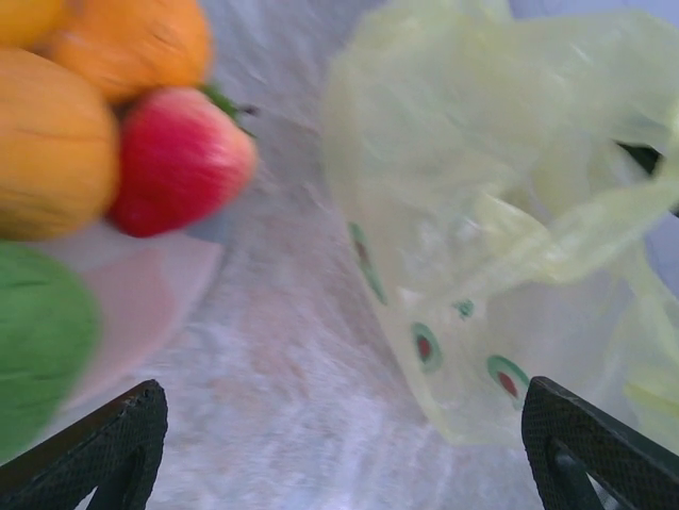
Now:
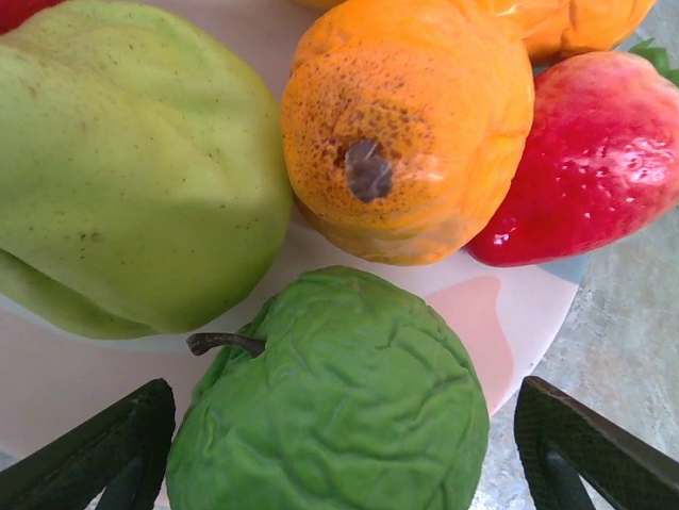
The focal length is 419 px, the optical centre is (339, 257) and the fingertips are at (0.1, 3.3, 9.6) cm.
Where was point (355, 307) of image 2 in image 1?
out of view
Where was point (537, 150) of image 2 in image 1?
[137, 153]
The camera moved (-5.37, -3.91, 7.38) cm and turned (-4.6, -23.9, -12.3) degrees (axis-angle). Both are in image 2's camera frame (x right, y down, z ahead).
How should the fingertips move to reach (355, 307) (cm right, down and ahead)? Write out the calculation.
Same point in image 1: out of view, so can't triangulate
Depth ≈ 8.3 cm
Right of the camera = (x - centre x) * depth / focal length = (355 - 339) * 8.3 / 419 = 0.3 cm
Down from the camera = (y - centre y) * depth / focal length = (307 - 257) * 8.3 / 419 = 1.0 cm
Offset = (right, down, depth) - fingertips = (0.3, 1.0, 8.3) - (0.1, 3.3, 9.6) = (0.2, -2.3, -1.3) cm
Is that point where the fingertips would close? no
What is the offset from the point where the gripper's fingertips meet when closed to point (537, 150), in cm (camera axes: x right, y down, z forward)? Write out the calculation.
Same point in image 1: (137, 153)
Lens distortion: small
Corrected for the turn = (137, 153) rotated by (4.6, 23.9, 12.3) degrees = (350, 107)
Shift in x = 350 - 537 = -187 px
Pixels from centre = 350 - 339 = 11 px
Depth = (focal length * move right - pixels from centre * move ahead) / shift = (419 * (-5.37) - 11 * 7.38) / (-187) = (-2250.03 - 81.18) / (-187) = -2331.21 / (-187) = 12.5 cm
Right of the camera = (x - centre x) * depth / focal length = (537 - 339) * 12.5 / 419 = 5.9 cm
Down from the camera = (y - centre y) * depth / focal length = (150 - 257) * 12.5 / 419 = -3.2 cm
Offset = (right, down, depth) - fingertips = (5.9, -3.2, 12.5) - (0.1, 3.3, 9.6) = (5.8, -6.5, 2.9) cm
Is that point where the fingertips would close? no
